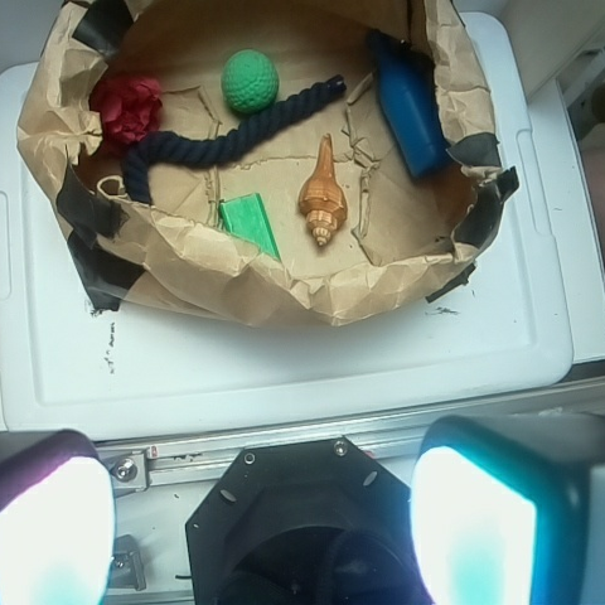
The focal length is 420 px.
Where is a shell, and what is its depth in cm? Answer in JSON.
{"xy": [322, 197], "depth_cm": 25.2}
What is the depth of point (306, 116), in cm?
27.6
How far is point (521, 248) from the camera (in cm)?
27.0
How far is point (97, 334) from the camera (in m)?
0.273
